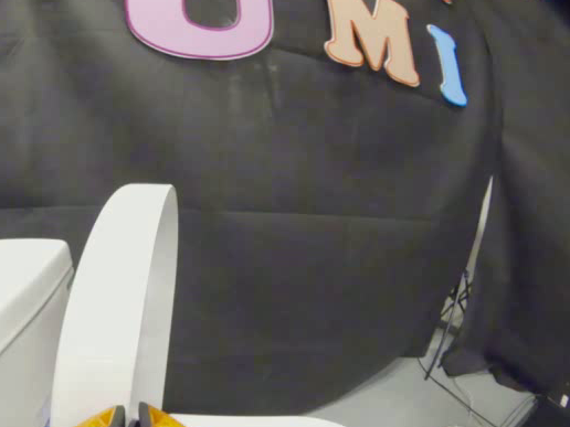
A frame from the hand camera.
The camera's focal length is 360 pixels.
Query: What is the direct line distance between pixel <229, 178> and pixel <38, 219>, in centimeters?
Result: 33.9cm
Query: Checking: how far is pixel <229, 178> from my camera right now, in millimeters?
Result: 637mm
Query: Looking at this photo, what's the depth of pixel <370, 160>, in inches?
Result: 30.9in
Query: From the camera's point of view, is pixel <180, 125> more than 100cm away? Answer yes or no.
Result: No
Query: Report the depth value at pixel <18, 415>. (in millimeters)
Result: 191mm
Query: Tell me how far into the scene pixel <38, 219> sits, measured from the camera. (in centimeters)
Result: 48.5cm
